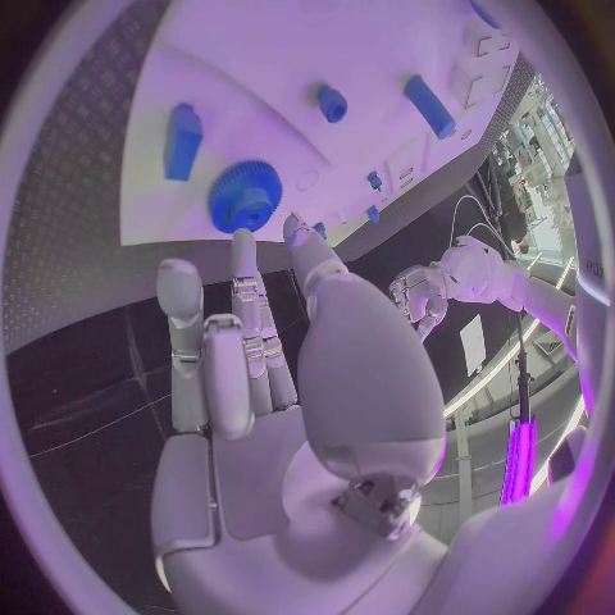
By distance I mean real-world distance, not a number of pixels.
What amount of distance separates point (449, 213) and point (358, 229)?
1.992 feet

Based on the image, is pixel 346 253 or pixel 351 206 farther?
pixel 346 253

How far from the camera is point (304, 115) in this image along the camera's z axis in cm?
7.7

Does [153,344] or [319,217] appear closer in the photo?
[319,217]

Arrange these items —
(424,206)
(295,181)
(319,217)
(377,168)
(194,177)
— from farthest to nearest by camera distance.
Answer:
(424,206), (319,217), (377,168), (295,181), (194,177)

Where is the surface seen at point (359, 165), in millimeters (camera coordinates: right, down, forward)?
(61, -123, 160)

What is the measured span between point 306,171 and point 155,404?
2.444 ft

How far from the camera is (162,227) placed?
9.9 cm

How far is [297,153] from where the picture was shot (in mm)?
113

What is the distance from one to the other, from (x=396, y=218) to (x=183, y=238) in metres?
0.513

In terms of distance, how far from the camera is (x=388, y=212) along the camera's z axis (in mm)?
357

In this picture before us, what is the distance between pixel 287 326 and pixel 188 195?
94.8 centimetres

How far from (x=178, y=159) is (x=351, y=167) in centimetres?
16.4

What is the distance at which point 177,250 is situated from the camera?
13.4 centimetres

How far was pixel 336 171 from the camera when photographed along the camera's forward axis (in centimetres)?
15.3

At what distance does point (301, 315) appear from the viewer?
113.5 centimetres

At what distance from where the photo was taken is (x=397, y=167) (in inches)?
6.94

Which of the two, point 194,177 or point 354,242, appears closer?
point 194,177

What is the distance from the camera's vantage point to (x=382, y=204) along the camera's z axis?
29.7cm

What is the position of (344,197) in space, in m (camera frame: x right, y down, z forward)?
(0.055, -0.117, 0.212)

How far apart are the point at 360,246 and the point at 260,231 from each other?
1.489 ft

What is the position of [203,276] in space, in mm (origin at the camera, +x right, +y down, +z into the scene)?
(-131, -32, 202)

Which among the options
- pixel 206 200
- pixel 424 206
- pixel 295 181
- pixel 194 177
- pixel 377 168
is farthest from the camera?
pixel 424 206
